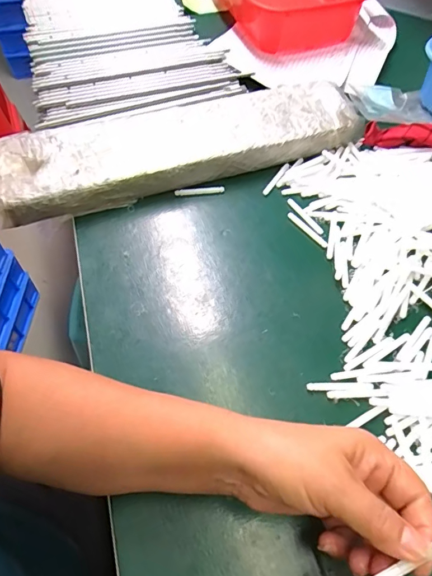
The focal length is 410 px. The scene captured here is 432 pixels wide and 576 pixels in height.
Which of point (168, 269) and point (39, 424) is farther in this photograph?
point (168, 269)

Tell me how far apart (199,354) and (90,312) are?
0.382 feet

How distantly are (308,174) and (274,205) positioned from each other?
64 millimetres

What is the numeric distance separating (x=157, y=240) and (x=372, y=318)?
240 millimetres

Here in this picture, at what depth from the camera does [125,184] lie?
46.2 centimetres

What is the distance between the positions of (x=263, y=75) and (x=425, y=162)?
0.27m

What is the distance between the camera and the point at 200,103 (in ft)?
1.74

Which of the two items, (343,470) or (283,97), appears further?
(283,97)

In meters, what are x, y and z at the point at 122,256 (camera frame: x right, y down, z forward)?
(-0.100, -0.034, 0.442)

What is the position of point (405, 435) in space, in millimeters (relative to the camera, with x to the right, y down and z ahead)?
(161, 125, 347)

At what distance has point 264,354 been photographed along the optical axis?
1.269 ft

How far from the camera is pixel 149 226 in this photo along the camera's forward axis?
0.47 metres

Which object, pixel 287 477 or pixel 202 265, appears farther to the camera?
pixel 202 265

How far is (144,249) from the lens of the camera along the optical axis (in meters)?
0.45

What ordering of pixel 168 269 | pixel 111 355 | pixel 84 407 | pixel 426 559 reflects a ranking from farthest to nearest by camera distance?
1. pixel 168 269
2. pixel 111 355
3. pixel 84 407
4. pixel 426 559

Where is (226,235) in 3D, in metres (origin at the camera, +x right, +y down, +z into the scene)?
(0.012, -0.059, 0.464)

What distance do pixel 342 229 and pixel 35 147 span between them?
1.177 feet

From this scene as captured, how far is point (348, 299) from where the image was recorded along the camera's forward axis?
41.8 cm

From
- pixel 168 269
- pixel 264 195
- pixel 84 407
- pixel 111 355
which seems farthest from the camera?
pixel 264 195

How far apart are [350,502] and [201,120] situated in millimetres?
444

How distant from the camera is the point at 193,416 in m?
0.28

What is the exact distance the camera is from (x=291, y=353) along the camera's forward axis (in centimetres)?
38.8

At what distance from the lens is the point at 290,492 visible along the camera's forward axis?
0.788 ft
